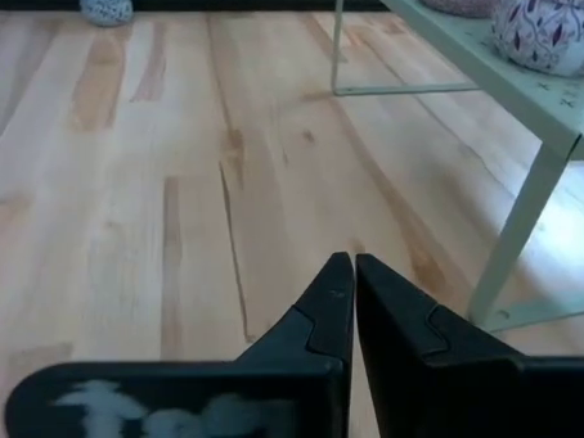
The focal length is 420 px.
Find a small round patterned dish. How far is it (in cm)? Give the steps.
Pixel: (106, 0)
Edge pixels: (80, 5), (131, 5)
Size in pixels = 131 - 80 = 51 px
Actual size ~ 6.2 cm
Distance = focal length * actual size / size in pixels = 420 * 6.2 / 51 = 51.1 cm
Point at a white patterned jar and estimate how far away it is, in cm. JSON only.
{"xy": [565, 16], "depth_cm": 17.1}
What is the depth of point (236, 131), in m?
0.383
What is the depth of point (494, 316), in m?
0.253
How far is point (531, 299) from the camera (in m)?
0.267
